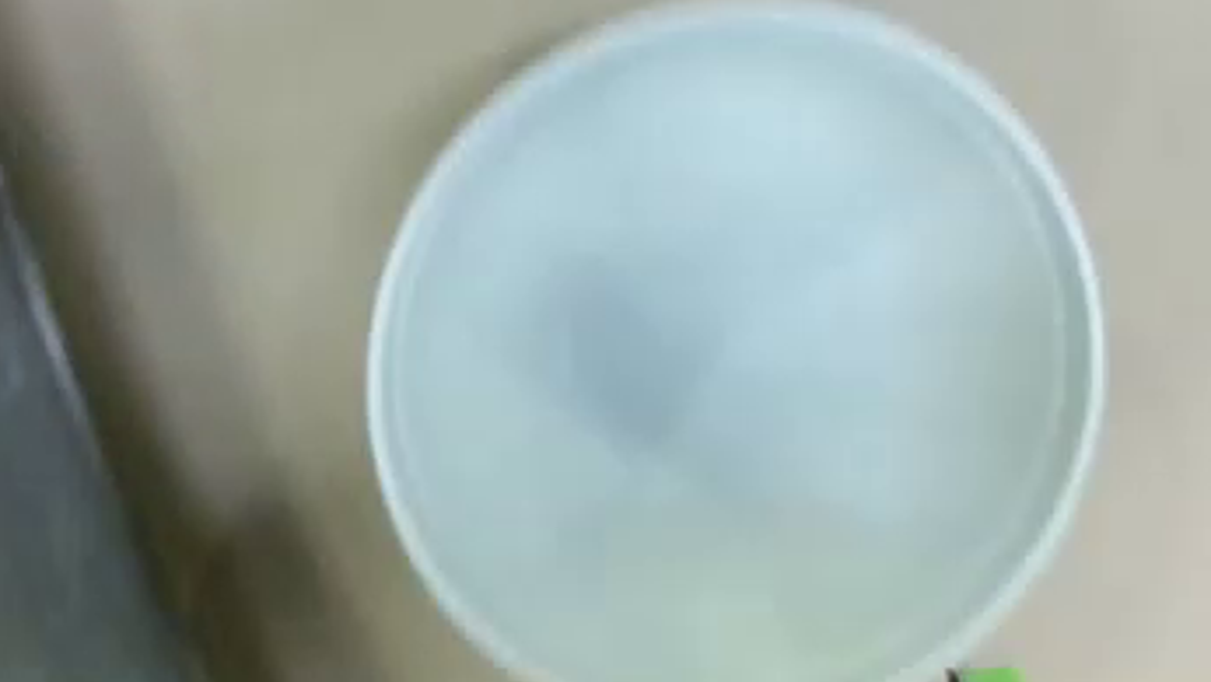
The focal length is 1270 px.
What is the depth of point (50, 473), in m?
0.232
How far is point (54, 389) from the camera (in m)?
0.230
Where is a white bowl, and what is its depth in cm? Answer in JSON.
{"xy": [733, 358], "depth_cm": 23.3}
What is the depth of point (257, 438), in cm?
23.5
